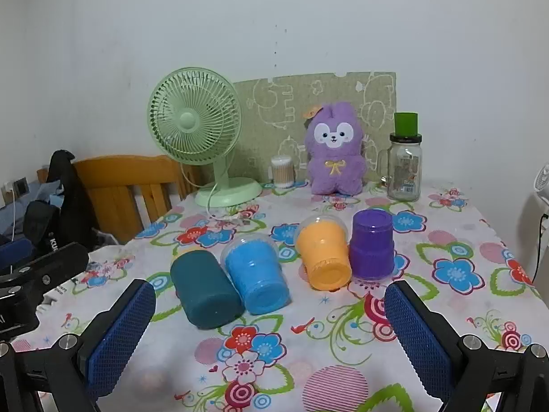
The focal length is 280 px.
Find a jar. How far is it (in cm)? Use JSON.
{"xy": [404, 170], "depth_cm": 52.2}
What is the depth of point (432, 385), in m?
0.06
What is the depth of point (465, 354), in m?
0.06
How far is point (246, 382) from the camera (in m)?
0.22
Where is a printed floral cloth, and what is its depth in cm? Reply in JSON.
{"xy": [361, 345], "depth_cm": 24.2}
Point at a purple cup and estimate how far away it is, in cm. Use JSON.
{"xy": [372, 246], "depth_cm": 31.7}
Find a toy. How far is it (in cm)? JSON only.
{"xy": [334, 156], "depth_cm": 59.8}
